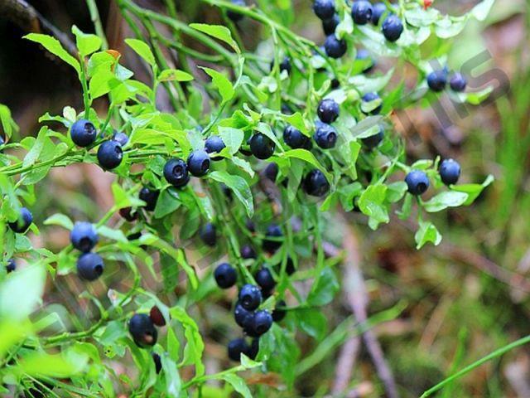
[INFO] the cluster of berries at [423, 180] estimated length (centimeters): 1.6
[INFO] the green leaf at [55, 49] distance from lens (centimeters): 25.4
